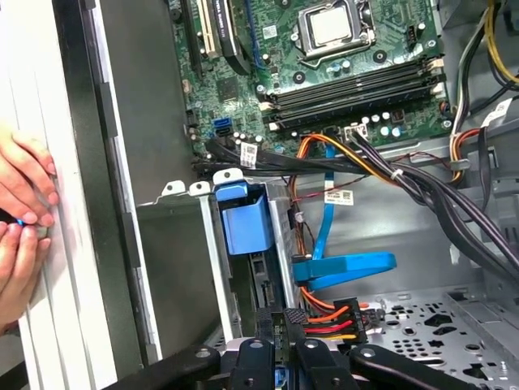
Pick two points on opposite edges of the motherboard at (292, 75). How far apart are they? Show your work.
True size ≈ 24.9 cm
Edges: (182, 78), (443, 71)
Size in the image = √((443 - 182)² + (78 - 71)²) = 261 px
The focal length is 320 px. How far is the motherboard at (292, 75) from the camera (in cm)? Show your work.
Depth = focal length · true size / size in the image = 320 · 24.9 / 261 = 30.5 cm
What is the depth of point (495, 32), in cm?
27.8
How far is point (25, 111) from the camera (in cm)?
40.7
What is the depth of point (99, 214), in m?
0.181
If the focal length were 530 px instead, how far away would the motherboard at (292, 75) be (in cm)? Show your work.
Depth = focal length · true size / size in the image = 530 · 24.9 / 261 = 50.6 cm
